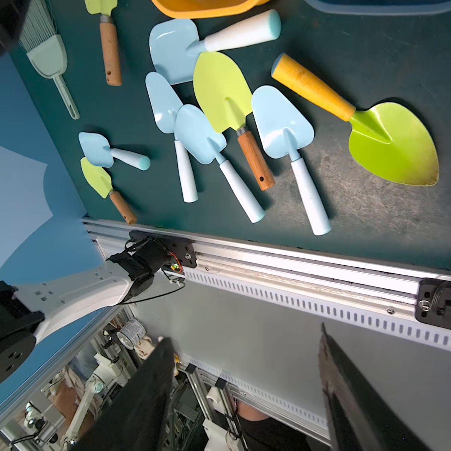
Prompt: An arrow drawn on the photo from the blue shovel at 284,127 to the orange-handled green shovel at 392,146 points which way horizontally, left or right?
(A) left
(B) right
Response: (B)

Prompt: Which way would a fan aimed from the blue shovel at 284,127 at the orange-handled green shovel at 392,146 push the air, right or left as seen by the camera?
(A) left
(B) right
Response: (B)

